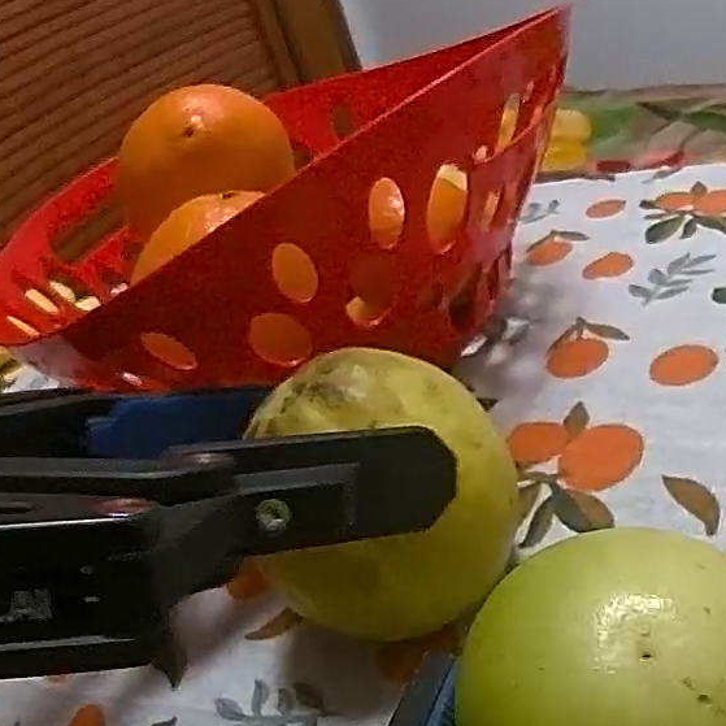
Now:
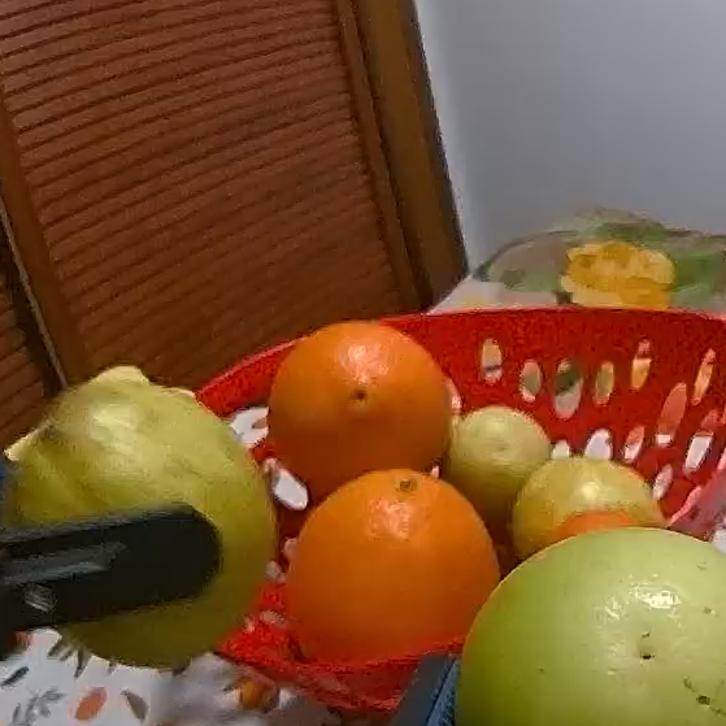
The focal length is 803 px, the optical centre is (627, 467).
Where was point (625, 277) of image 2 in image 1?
hidden
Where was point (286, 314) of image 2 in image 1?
hidden
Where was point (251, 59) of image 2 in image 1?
out of view
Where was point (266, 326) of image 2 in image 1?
hidden
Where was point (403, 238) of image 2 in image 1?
hidden
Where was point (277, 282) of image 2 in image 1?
hidden
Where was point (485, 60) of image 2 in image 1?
out of view
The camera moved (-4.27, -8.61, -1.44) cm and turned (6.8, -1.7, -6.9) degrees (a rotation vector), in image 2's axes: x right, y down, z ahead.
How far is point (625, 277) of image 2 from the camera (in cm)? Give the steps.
Same point in image 1: hidden, so can't triangulate
Estimated depth ≈ 134.0 cm
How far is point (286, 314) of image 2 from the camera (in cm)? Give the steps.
Same point in image 1: hidden, so can't triangulate
Estimated depth ≈ 116.2 cm
